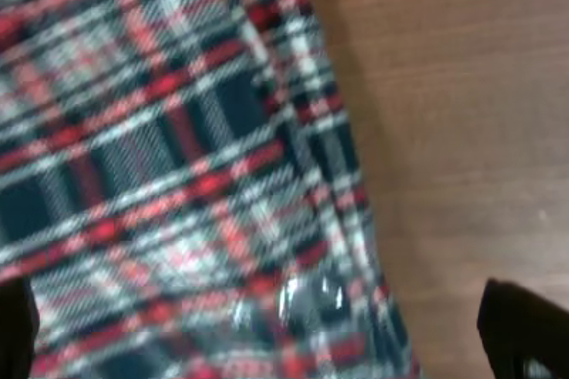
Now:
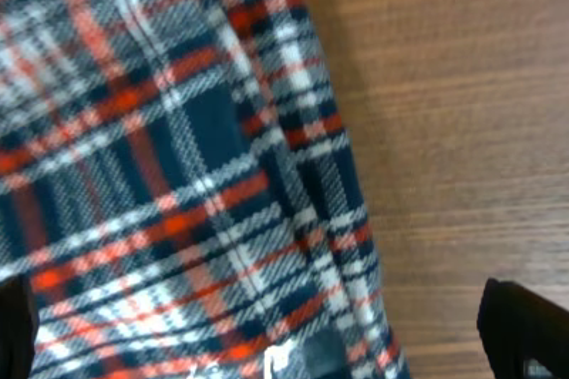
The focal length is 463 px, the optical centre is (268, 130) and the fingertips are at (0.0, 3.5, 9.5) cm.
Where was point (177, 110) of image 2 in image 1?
[209, 91]
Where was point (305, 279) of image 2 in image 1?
[312, 229]
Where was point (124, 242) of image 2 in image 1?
[167, 199]
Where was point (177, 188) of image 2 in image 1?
[209, 155]
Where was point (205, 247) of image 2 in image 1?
[232, 202]
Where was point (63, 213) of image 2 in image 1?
[116, 175]
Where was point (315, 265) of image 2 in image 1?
[320, 217]
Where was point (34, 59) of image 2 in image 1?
[94, 51]
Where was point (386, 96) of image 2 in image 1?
[378, 79]
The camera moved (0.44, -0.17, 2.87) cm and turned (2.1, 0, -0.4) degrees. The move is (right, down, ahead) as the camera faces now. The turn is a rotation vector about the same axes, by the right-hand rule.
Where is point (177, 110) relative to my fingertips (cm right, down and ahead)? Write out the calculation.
Match in image 1: (209, 91)
Lens distortion: small
Corrected for the turn = (209, 91) rotated by (-2.1, 0, 0.4) degrees = (209, 108)
Shift in x = 209 - 177 = 32 px
Pixels from centre = 209 - 268 = -59 px
Depth = (focal length * move right - pixels from centre * move ahead) / shift = (463 * 0.44 - (-59) * 2.87) / 32 = (203.72 - (-169.33)) / 32 = 373.05 / 32 = 11.7 cm
Right of the camera = (x - centre x) * depth / focal length = (177 - 268) * 11.7 / 463 = -2.3 cm
Down from the camera = (y - centre y) * depth / focal length = (110 - 130) * 11.7 / 463 = -0.5 cm
Offset = (right, down, depth) - fingertips = (-2.3, -0.5, 11.7) - (0.0, 3.5, 9.5) = (-2.3, -4.0, 2.2) cm
Would the fingertips close on that exact spot? no
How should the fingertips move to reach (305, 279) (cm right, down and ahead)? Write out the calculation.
Match in image 1: (312, 229)
Lens distortion: small
Corrected for the turn = (312, 229) rotated by (-2.1, 0, 0.4) degrees = (312, 247)
Shift in y = 247 - 279 = -32 px
Pixels from centre = 247 - 130 = 117 px
Depth = (focal length * move down - pixels from centre * move ahead) / shift = (463 * (-0.17) - 117 * 2.87) / (-32) = (-78.71 - 335.79) / (-32) = -414.5 / (-32) = 13.0 cm
Right of the camera = (x - centre x) * depth / focal length = (305 - 268) * 13.0 / 463 = 1.0 cm
Down from the camera = (y - centre y) * depth / focal length = (279 - 130) * 13.0 / 463 = 4.2 cm
Offset = (right, down, depth) - fingertips = (1.0, 4.2, 13.0) - (0.0, 3.5, 9.5) = (1.0, 0.7, 3.5) cm
Would the fingertips close on that exact spot? no
